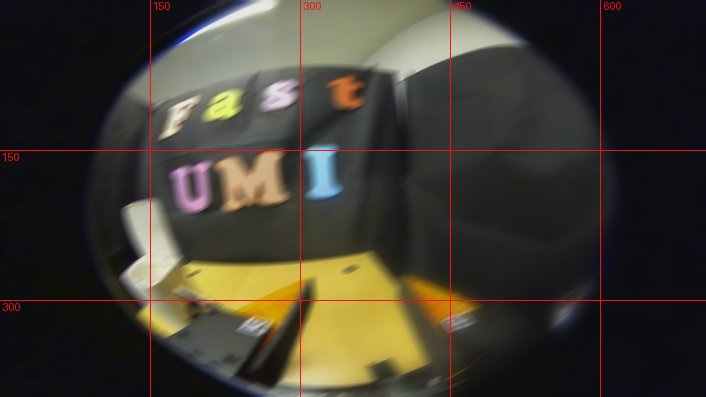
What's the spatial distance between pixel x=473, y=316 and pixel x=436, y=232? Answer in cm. It's about 78.0 centimetres.
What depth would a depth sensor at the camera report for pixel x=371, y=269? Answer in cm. Maybe 78.2 centimetres.
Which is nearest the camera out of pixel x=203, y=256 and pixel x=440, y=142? Pixel x=440, y=142, by the look of it.
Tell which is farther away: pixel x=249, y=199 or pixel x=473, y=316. Farther: pixel x=249, y=199
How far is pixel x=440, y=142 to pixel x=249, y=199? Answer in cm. Close to 91.1 centimetres.
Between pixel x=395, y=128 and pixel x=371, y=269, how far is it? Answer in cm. The distance is about 81.6 centimetres.
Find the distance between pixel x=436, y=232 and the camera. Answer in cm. Roughly 76.7 centimetres from the viewpoint.
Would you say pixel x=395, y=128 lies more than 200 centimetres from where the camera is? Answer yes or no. no
